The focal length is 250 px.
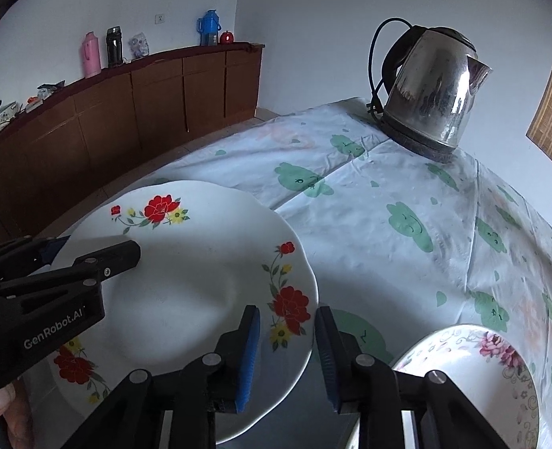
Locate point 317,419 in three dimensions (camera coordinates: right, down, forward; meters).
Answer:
(0.022, 0.106, 0.102)

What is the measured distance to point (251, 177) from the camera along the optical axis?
0.24m

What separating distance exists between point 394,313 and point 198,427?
0.500 feet

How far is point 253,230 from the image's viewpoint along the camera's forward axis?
171mm

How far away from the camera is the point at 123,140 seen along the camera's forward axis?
1404mm

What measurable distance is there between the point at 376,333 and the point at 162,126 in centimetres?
191.9

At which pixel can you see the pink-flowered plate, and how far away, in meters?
[462,374], 0.109 meters

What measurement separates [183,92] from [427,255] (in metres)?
1.92

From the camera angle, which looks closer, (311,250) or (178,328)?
(178,328)

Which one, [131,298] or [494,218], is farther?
[494,218]

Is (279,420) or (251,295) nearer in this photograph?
(279,420)

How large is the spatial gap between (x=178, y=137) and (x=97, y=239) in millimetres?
1907

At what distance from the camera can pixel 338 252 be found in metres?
0.19

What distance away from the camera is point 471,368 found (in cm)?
10.8

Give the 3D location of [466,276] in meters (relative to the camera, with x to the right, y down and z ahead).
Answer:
(0.186, 0.046, 0.183)

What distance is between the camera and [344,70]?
60.06 inches

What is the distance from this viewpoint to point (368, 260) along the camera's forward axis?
184mm

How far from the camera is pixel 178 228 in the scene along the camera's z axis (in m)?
0.17
